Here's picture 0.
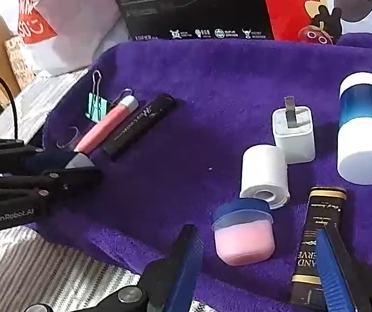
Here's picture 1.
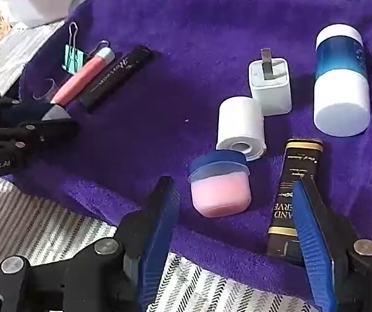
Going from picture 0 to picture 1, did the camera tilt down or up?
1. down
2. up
1.

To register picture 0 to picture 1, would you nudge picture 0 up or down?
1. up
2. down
1.

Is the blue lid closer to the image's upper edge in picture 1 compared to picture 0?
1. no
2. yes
2.

